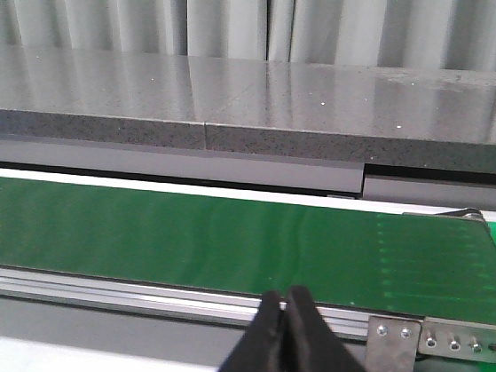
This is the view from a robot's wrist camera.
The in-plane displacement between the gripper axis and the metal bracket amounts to 7.1 cm to the right and 11.7 cm down.
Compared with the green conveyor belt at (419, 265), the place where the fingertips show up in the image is lower.
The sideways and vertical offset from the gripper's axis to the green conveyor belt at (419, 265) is 10.4 cm to the right and 9.6 cm down.
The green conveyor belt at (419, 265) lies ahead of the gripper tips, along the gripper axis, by 20.7 cm.
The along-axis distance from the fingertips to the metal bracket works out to 14.7 cm.
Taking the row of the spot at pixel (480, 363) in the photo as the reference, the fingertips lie above it.
